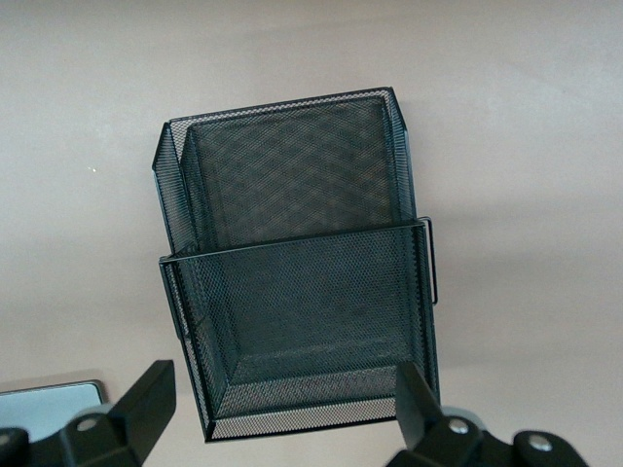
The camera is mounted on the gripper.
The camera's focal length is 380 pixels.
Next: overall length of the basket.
14.5 inches.
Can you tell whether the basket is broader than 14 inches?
No.
